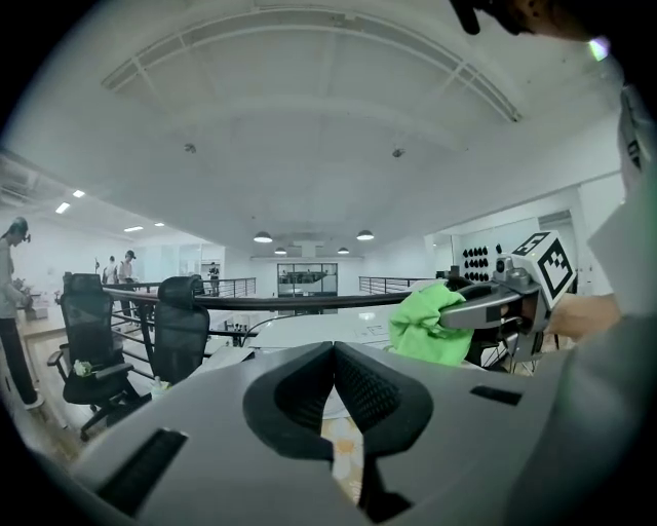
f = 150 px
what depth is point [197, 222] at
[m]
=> 3.20 meters
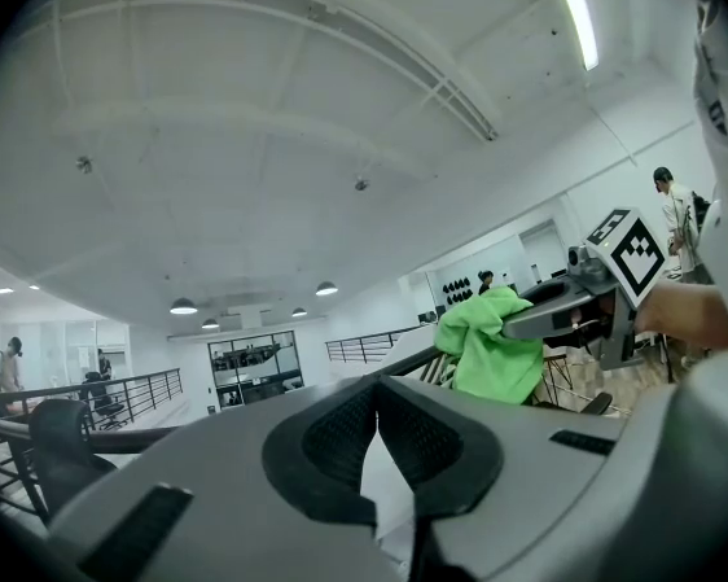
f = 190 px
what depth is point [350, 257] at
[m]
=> 5.47 meters
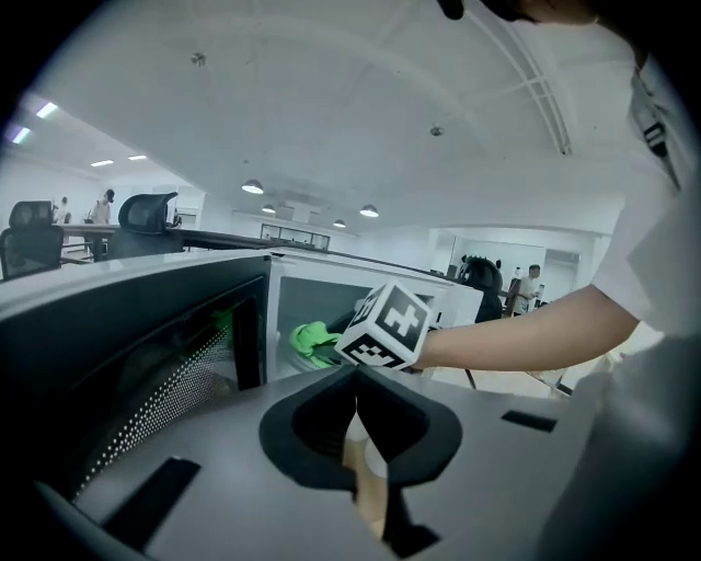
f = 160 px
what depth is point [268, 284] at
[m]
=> 0.20 meters
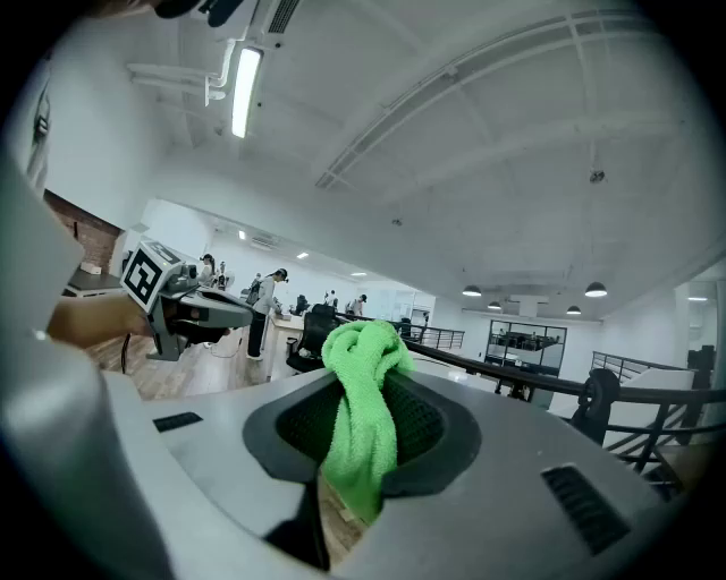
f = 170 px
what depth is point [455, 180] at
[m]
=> 2.59 meters
